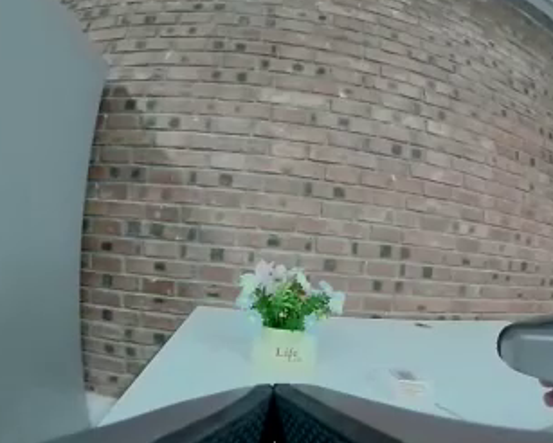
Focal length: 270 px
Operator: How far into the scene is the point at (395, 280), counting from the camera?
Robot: About 87.6 centimeters.
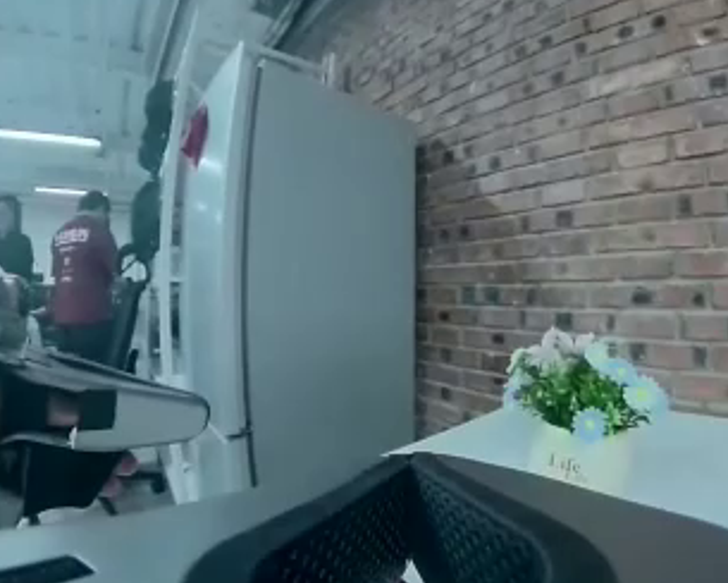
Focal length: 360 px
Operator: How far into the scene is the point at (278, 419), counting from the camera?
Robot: About 77.7 centimeters.
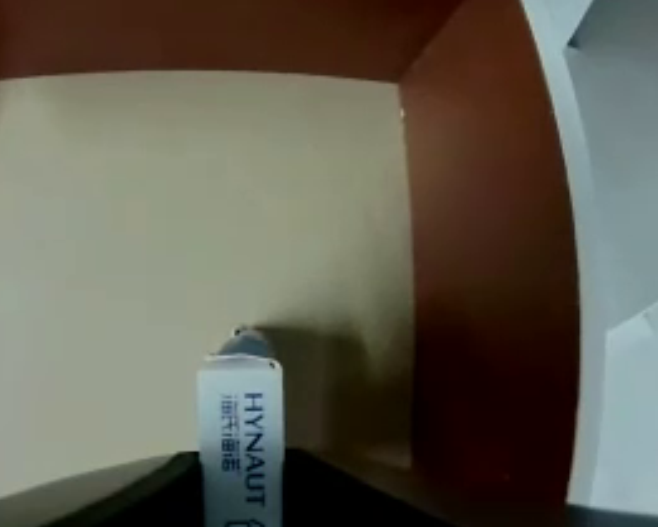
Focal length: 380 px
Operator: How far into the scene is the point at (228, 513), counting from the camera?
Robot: About 9.0 centimeters.
